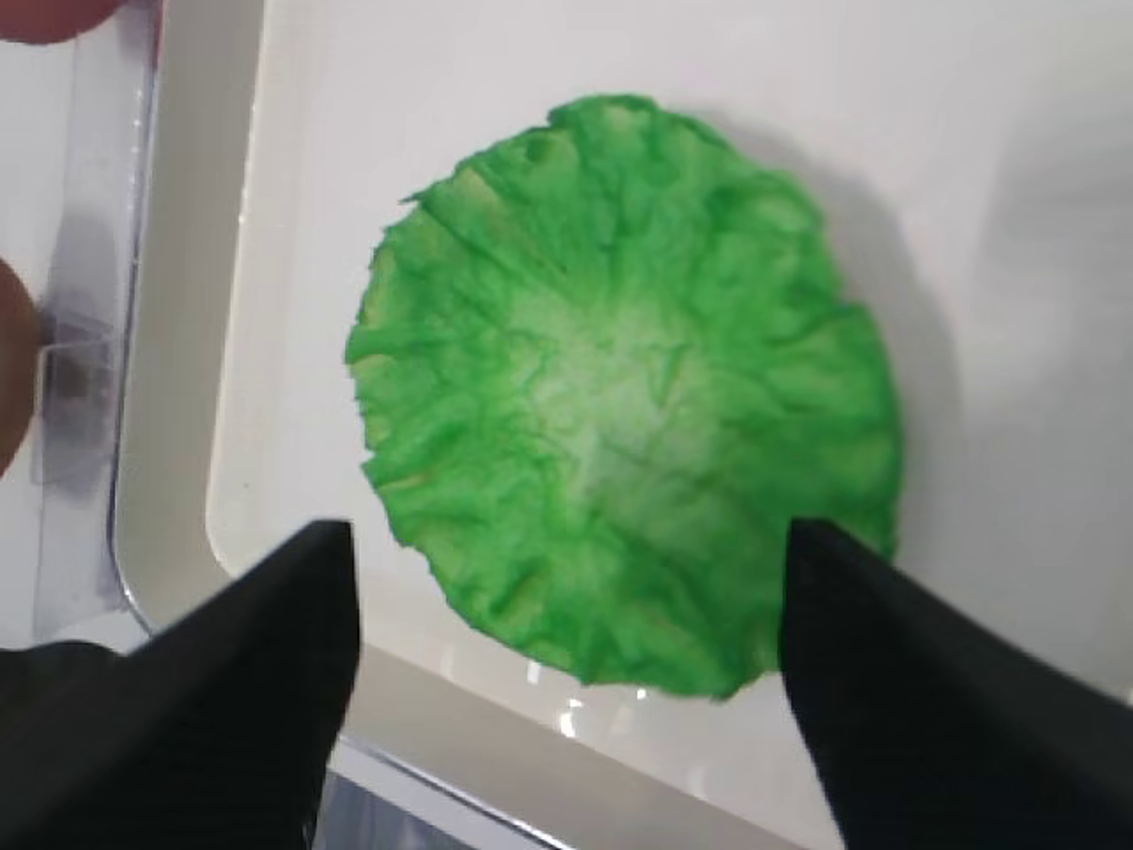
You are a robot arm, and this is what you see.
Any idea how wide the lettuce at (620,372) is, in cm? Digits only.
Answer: 10.8
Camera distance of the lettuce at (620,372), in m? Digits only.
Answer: 0.172
